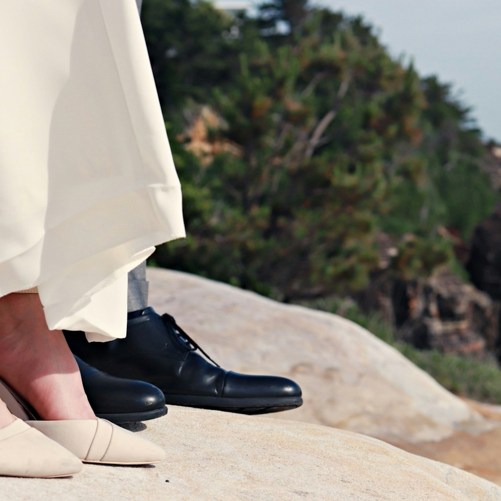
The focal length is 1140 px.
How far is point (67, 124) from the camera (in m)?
0.918
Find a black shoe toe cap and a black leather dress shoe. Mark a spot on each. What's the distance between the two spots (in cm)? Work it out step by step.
Black shoe toe cap: at (259, 386), depth ≈ 119.1 cm
Black leather dress shoe: at (184, 368), depth ≈ 120.2 cm
Offset in the image plane ≈ 8.0 cm
Depth offset = 120.2 − 119.1 = 1.1 cm
Distance = √(offset in the image plane² + depth offset²) = √(8.0² + 1.1²) = 8.1 cm
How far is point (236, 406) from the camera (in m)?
1.195
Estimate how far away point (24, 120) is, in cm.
91.0
